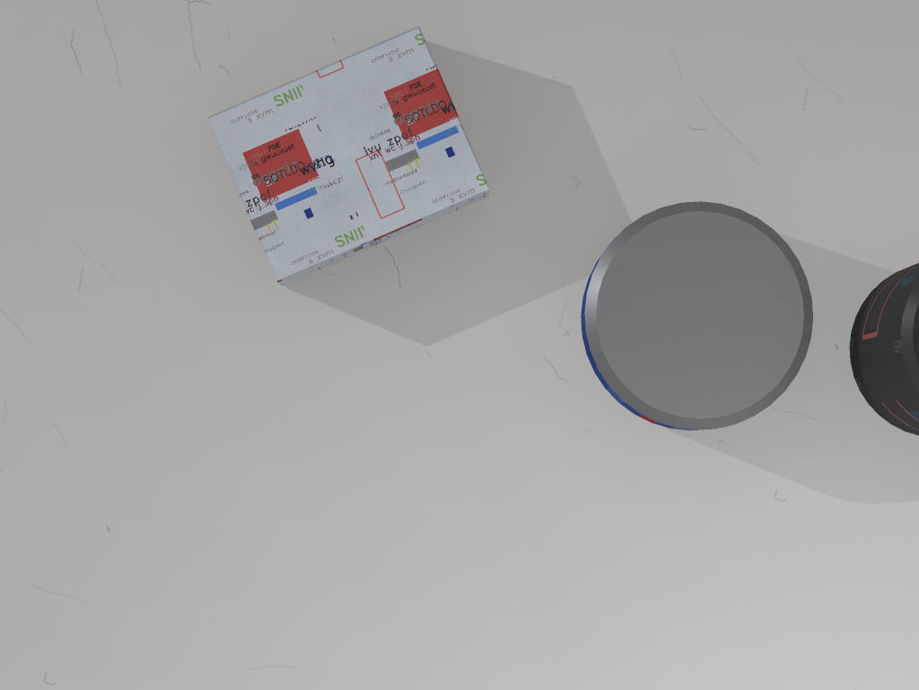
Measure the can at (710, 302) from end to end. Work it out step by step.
True size ≈ 8.6 cm
Endpoints: (615, 398), (778, 235)
Size in the image = √((778 − 615)² + (398 − 235)²) = 231 px
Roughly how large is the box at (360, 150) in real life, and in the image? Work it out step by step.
True size ≈ 8.7 cm
Endpoints: (242, 202), (455, 110)
Size in the image = √((455 − 242)² + (202 − 110)²) = 232 px
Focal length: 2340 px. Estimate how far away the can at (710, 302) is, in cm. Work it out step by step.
Depth = focal length × true size ÷ size in the image = 2340 × 8.6 ÷ 231 = 87.1 cm
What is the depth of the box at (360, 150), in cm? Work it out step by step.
Depth = focal length × true size ÷ size in the image = 2340 × 8.7 ÷ 232 = 87.8 cm
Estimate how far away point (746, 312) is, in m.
0.866
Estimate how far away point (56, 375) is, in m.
0.900
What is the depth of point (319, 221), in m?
0.873
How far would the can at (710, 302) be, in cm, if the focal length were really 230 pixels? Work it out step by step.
Depth = focal length × true size ÷ size in the image = 230 × 8.6 ÷ 231 = 8.6 cm
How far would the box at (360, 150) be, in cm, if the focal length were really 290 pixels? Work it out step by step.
Depth = focal length × true size ÷ size in the image = 290 × 8.7 ÷ 232 = 10.9 cm
